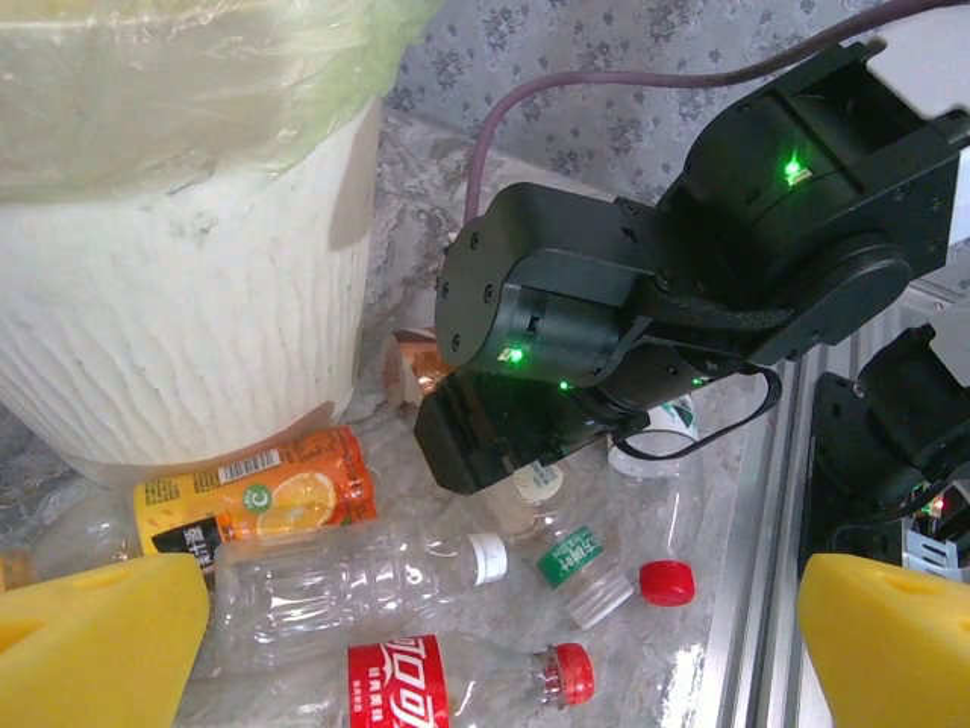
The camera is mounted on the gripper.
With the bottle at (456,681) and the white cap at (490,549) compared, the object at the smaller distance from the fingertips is the bottle.
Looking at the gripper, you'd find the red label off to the left in this shot.
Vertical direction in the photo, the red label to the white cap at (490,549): up.
